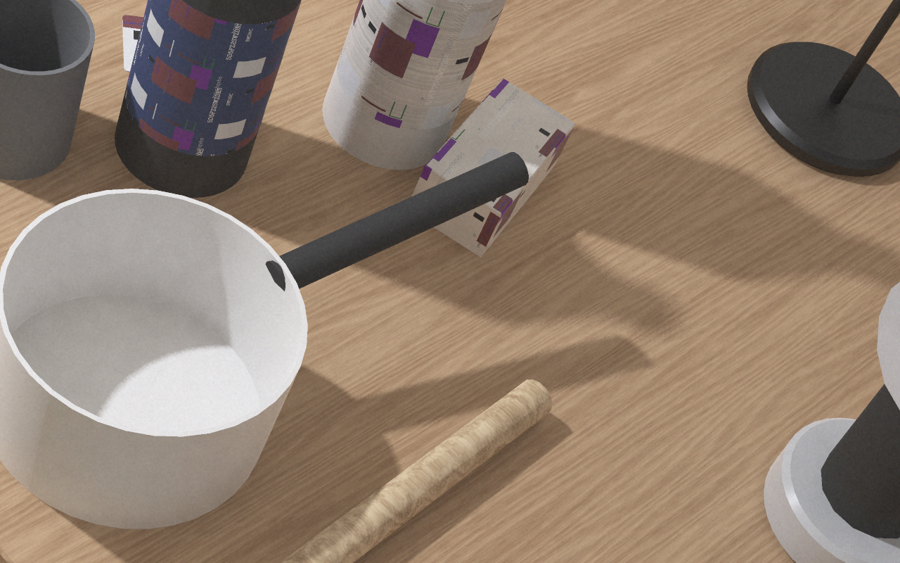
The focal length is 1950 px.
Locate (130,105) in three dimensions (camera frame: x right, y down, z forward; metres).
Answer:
(-0.200, -0.110, 1.216)

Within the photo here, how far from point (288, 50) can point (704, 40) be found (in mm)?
344

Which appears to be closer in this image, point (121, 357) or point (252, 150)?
point (121, 357)

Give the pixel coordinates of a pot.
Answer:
[169,342]

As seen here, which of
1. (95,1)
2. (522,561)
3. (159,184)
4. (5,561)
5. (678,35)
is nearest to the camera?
(5,561)

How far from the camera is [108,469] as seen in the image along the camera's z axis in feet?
3.38

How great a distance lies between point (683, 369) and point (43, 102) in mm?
444

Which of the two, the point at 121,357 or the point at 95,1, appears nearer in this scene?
the point at 121,357

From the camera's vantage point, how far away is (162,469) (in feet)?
3.39

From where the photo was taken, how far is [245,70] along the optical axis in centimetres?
116.4

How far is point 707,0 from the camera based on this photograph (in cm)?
153.8

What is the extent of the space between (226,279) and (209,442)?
148mm

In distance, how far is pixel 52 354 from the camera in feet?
3.71

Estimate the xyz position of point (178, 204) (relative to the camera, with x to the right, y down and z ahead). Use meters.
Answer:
(-0.156, -0.044, 1.117)

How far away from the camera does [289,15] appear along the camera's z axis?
115.1cm

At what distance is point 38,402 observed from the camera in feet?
3.33

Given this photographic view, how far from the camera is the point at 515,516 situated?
116.3 centimetres

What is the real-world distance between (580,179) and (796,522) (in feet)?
1.00
